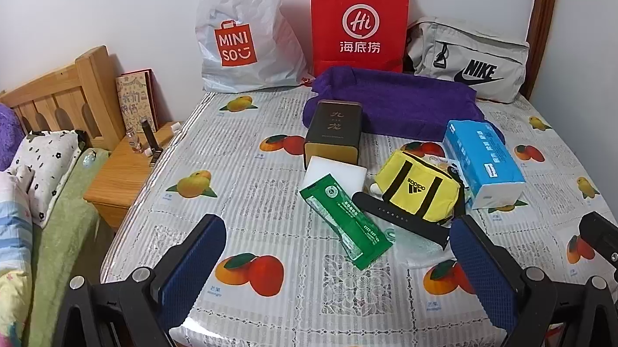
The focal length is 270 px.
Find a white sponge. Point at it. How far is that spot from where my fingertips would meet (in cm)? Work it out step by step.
Where the fingertips would meet: pixel (338, 209), depth ≈ 13.1 cm
White sponge: pixel (339, 171), depth ≈ 36.0 cm
Forward = object depth - fingertip depth = 36.0 - 13.1 = 22.9 cm
Right of the fingertips ≈ 0.1 cm
Down from the fingertips ≈ 0.8 cm
Straight-line distance = √(forward² + right² + down²) = √(22.9² + 0.1² + 0.8²) = 22.9 cm
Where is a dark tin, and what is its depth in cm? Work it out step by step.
Position in the image: (334, 132)
Opposite edges: (307, 133), (360, 136)
Span in the image = √((360 - 307)² + (136 - 133)²) = 53 px
Real span ≈ 7.8 cm
Depth = focal length · real span / span in the image = 270 · 7.8 / 53 = 39.7 cm
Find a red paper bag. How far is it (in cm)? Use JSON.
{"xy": [359, 21], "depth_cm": 57.6}
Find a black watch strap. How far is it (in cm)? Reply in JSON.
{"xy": [400, 221], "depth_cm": 31.3}
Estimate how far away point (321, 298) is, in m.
0.257
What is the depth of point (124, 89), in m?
0.689
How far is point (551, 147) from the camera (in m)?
0.483
